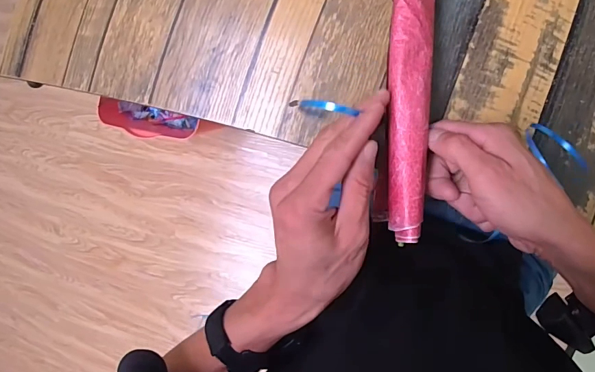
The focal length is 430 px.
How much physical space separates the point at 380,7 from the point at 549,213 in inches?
8.25

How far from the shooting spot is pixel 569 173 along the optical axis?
0.312 metres

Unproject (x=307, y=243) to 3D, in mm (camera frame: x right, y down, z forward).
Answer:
(6, 35, 260)

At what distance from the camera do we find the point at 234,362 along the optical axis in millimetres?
323

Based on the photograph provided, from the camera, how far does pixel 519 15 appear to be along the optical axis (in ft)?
0.999

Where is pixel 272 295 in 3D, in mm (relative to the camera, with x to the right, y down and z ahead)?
(-20, 78, 304)

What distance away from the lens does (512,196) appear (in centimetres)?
24.4

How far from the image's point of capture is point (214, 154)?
1.145 meters

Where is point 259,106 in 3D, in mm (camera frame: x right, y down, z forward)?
(-33, -65, 347)

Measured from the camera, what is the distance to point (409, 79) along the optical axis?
0.284 metres

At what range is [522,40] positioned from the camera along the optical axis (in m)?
0.306

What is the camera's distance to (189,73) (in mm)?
355

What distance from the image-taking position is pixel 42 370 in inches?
52.86
